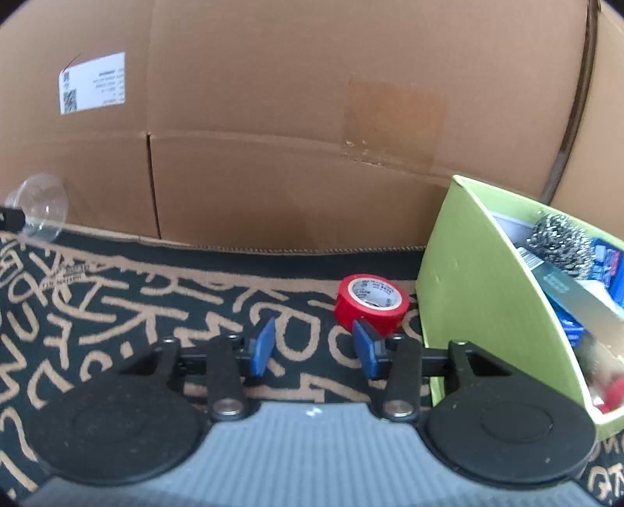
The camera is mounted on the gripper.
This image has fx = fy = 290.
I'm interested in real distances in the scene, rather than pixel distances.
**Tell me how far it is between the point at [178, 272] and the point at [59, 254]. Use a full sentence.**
The Euclidean distance from the point at [178, 272] to the point at [59, 254] measures 12.1 centimeters.

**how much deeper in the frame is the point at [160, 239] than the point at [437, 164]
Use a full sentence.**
Relative to the camera, the point at [160, 239] is deeper than the point at [437, 164] by 4.5 centimeters.

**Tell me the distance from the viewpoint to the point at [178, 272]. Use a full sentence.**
The point at [178, 272] has a depth from the camera of 19.5 centimeters.

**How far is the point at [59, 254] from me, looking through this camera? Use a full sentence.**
Seen from the camera, the point at [59, 254] lies at a depth of 18.0 centimeters.

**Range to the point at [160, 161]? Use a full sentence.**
Seen from the camera, the point at [160, 161] lies at a depth of 18.6 centimeters.

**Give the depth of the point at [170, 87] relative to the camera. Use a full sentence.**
From the look of it, the point at [170, 87] is 15.4 centimeters from the camera.

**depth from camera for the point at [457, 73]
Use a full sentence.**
The point at [457, 73] lies at roughly 14.3 centimeters from the camera.

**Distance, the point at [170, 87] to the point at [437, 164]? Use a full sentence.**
In the real scene, the point at [170, 87] and the point at [437, 164] are separated by 19.0 centimeters, point to point.

